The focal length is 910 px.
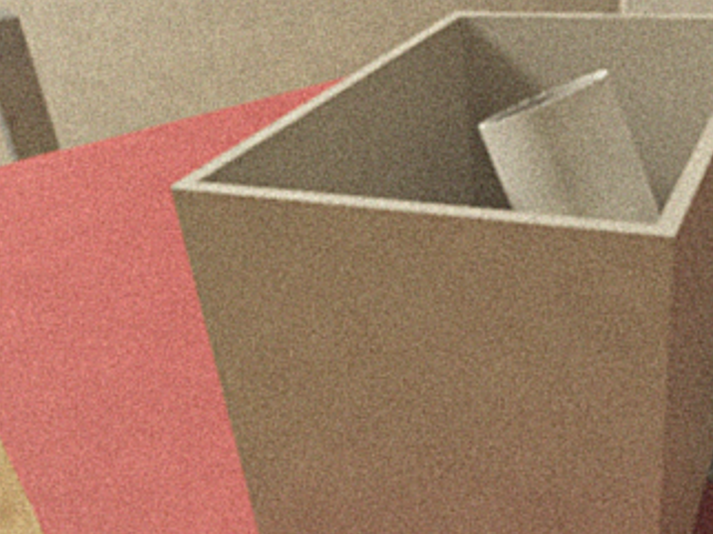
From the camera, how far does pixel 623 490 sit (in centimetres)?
34.1

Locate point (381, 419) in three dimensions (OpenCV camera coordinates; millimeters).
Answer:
(11, 65, 384)

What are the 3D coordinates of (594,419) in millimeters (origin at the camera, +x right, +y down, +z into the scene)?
(89, 57, 333)

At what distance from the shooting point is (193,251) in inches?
15.35

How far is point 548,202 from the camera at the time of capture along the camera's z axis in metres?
0.47

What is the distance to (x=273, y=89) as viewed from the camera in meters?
2.82

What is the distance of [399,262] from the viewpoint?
0.34 m

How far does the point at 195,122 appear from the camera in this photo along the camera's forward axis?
122.8 cm

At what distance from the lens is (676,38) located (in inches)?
21.29

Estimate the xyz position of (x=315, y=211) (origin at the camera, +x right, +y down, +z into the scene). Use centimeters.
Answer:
(-1.5, -2.1, 35.0)

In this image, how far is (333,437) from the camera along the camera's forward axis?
15.88 inches

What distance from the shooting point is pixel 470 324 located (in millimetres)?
340
